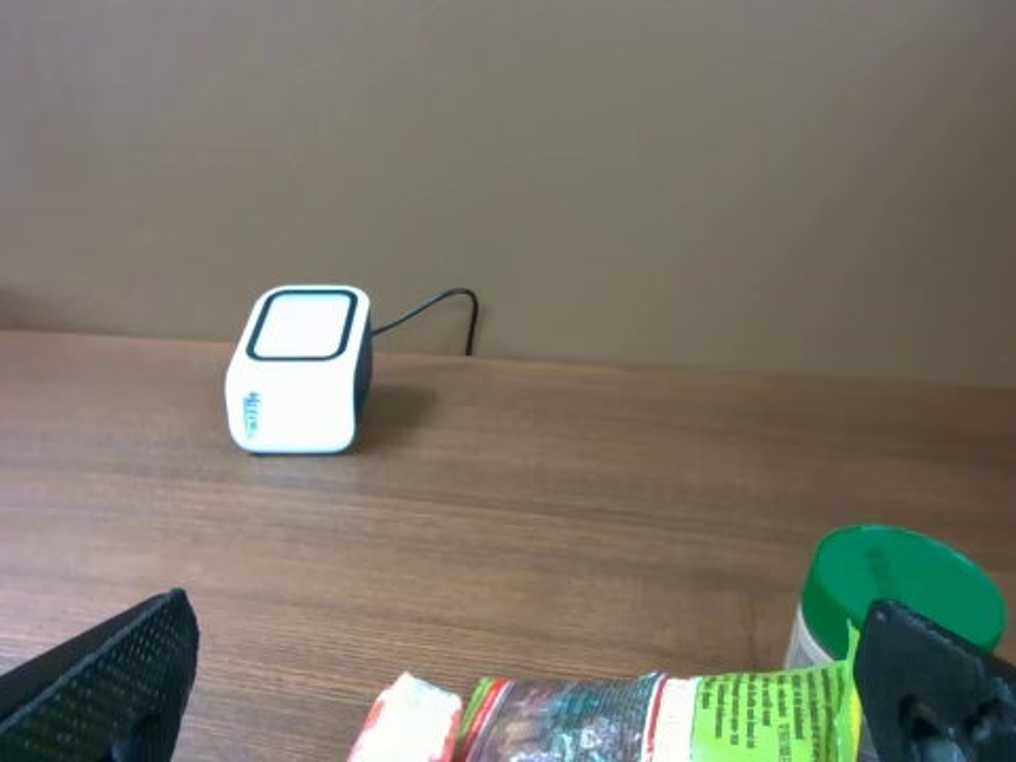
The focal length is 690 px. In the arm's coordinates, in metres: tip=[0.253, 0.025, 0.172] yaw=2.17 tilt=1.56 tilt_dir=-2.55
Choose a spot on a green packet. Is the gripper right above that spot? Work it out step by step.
Green packet: at (748, 716)
Where the gripper would land: below the image
Gap right in the image: about 0.074 m
Gap up in the image: about 0.083 m
Image right, in the arm's axes = (cos(yaw), sin(yaw)) = (cos(2.17), sin(2.17)) = (-0.564, 0.826)
Image up, in the arm's axes = (-sin(yaw), cos(yaw)) = (-0.826, -0.564)
Move = gap right * image right + gap up * image up = 0.074 * (-0.564, 0.826) + 0.083 * (-0.826, -0.564) = (-0.110, 0.014) m
Target = tip + move = (0.253, 0.025) + (-0.110, 0.014) = (0.143, 0.039) m
Distance to move = sqrt((-0.110)^2 + 0.014^2) = 0.111 m
Lined up (within 0.02 m)? 0.111 >= 0.02, so no
